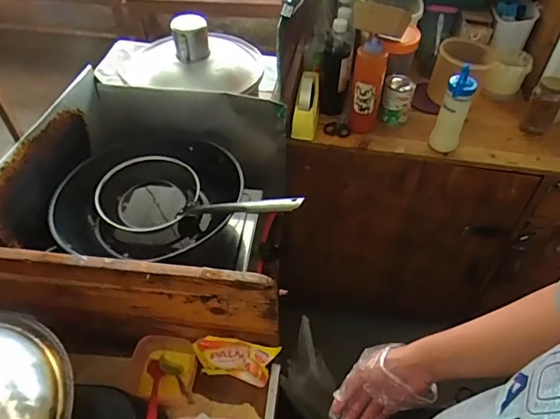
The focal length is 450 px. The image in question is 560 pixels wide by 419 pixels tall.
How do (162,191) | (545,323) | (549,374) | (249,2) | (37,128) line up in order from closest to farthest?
(549,374) → (545,323) → (37,128) → (162,191) → (249,2)

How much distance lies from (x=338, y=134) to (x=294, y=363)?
1.838 ft

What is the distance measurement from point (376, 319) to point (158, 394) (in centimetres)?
91.3

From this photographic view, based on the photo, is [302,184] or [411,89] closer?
[411,89]

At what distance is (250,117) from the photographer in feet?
3.090

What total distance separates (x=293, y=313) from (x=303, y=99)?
734 mm

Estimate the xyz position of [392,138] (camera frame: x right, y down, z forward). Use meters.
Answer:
(0.281, -0.177, 1.114)

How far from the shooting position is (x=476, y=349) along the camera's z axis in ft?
1.750

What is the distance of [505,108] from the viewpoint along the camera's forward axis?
1.170m

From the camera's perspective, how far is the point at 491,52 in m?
1.181

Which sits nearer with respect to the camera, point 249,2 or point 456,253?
point 456,253

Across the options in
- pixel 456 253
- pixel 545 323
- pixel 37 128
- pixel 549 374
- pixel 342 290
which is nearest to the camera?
pixel 549 374

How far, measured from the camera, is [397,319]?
146.5 centimetres

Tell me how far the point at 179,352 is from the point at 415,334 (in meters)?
0.922

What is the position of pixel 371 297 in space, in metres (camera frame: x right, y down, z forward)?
(0.296, 0.284, 1.437)

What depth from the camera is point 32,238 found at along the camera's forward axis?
76.6 cm

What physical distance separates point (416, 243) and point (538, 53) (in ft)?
1.947

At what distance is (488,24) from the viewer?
120.6 cm

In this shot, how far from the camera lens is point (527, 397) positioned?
0.955 ft

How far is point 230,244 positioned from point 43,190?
373 mm

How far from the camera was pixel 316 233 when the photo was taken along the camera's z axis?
133.3 cm

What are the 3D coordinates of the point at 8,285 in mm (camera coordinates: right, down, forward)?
(-405, 114, 701)

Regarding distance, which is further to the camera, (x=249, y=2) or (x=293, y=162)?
(x=249, y=2)
